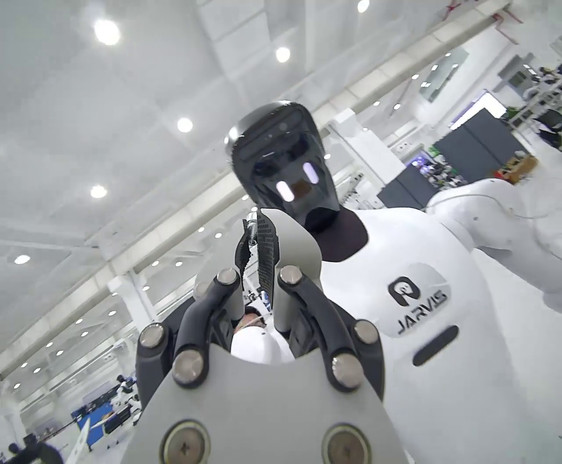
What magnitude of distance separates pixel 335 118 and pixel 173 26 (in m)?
3.01

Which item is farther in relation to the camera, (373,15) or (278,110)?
(373,15)

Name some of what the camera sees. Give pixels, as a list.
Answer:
- small spring (250,229)

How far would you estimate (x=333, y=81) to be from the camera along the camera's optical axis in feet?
13.95

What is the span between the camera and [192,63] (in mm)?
2834

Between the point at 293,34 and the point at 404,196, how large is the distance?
309.7cm

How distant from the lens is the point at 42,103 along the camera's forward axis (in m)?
2.33

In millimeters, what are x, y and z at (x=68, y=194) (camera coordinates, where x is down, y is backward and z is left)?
(-519, -3472, 3406)

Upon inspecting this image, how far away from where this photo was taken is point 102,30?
209.7 cm

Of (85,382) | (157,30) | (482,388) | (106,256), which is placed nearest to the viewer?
(482,388)

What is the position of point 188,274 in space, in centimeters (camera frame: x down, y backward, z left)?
(144.0, -615.1, 237.3)

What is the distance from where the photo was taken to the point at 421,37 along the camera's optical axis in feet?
13.12

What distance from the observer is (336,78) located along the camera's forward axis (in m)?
4.21

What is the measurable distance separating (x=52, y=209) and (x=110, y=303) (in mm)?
3227

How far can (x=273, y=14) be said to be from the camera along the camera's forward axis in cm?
279.5

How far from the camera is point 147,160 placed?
3724 millimetres

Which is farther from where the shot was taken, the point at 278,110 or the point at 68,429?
the point at 68,429

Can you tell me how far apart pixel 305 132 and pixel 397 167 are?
4.34m
